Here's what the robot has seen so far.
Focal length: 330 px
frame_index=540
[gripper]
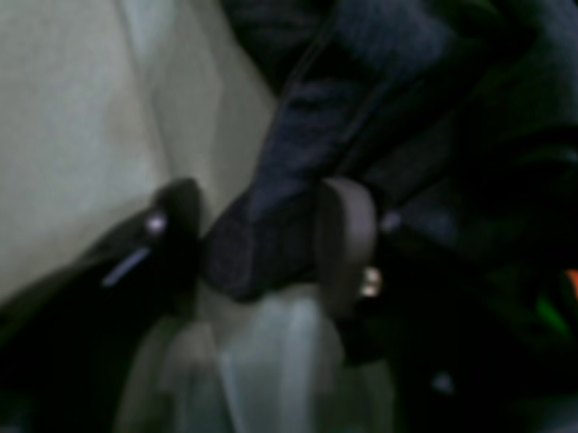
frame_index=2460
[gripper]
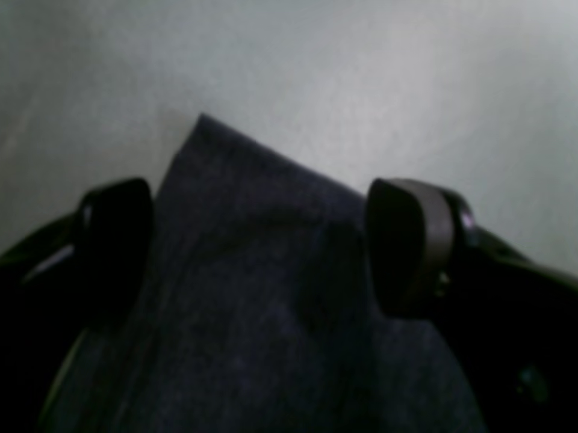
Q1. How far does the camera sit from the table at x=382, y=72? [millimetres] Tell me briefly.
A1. The range from the camera to the table at x=382, y=72 is 166 millimetres.

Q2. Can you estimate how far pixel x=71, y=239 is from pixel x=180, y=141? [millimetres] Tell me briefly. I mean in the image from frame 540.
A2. The estimated distance from pixel x=71, y=239 to pixel x=180, y=141 is 46 millimetres.

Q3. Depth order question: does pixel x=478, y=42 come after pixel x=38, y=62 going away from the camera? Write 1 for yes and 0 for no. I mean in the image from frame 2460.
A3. 1

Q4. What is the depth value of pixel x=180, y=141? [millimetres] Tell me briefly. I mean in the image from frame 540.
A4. From where the picture was taken, pixel x=180, y=141 is about 108 millimetres away.

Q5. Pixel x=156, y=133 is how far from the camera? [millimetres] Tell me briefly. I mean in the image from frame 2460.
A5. Measured from the camera, pixel x=156, y=133 is 139 millimetres away.

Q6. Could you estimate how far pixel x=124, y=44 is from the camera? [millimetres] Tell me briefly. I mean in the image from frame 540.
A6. The distance from the camera to pixel x=124, y=44 is 102 millimetres.

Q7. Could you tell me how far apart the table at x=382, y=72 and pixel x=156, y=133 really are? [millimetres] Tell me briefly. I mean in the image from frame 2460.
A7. distance from the table at x=382, y=72 to pixel x=156, y=133 is roughly 112 millimetres

